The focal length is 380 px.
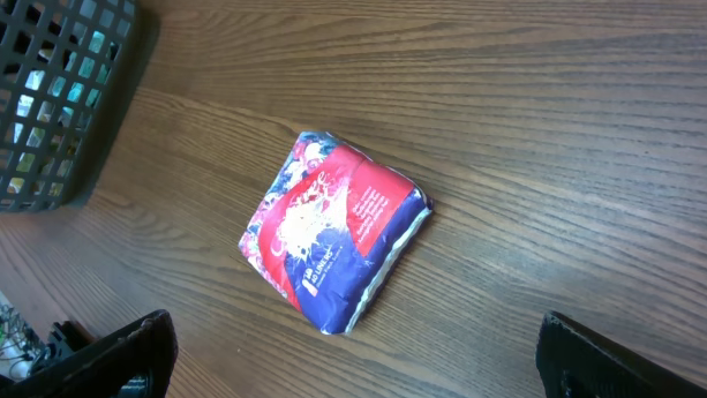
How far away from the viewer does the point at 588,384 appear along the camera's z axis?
75 millimetres

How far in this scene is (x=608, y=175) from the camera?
0.25 metres

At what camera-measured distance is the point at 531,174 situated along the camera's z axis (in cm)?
27.8

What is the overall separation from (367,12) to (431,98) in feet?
0.41

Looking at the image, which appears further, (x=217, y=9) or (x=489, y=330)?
(x=217, y=9)

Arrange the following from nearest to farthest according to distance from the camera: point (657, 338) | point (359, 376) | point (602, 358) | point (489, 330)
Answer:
point (602, 358) < point (657, 338) < point (489, 330) < point (359, 376)

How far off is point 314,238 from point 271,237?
4.3 centimetres

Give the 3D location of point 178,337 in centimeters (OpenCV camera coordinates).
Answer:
(-20.6, 16.3, 43.9)

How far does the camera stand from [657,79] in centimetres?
24.8

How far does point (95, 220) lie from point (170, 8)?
341mm

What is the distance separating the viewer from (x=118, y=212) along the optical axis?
539 millimetres

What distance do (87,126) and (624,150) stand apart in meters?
0.64

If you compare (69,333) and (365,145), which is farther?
(69,333)

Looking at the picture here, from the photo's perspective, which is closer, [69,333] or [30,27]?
[30,27]

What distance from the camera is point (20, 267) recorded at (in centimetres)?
67.0

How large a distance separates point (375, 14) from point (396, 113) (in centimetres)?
11.1

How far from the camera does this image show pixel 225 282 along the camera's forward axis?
41.4 cm

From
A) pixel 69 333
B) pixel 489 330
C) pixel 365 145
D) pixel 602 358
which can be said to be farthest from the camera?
pixel 69 333

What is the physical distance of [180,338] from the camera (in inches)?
17.18

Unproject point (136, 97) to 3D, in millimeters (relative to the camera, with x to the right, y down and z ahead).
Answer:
(-328, -154, 561)

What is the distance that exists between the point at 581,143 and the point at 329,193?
0.19 metres

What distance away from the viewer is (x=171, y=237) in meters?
0.47

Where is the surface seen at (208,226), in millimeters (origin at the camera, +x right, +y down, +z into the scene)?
(-171, 33, 441)
